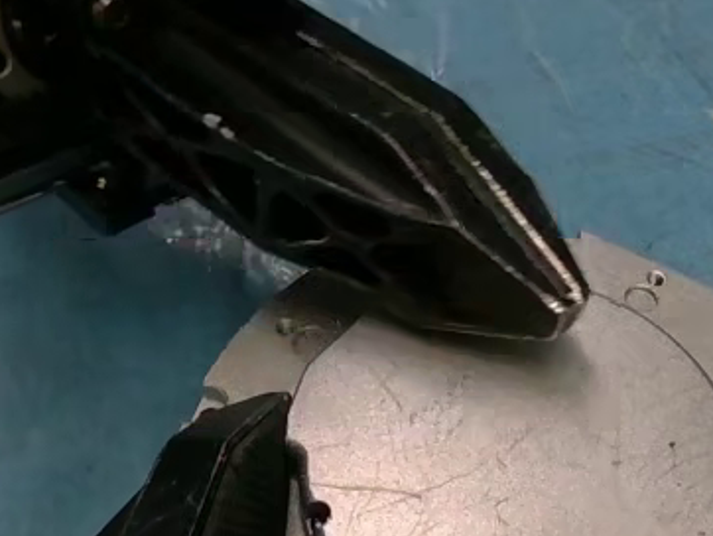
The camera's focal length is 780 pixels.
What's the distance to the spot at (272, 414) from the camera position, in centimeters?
9.4cm
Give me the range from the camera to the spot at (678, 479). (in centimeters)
8.8cm
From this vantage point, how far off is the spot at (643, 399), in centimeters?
9.6cm
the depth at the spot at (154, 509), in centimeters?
7.3cm
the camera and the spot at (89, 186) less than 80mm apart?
No
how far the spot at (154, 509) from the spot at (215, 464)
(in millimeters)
8mm
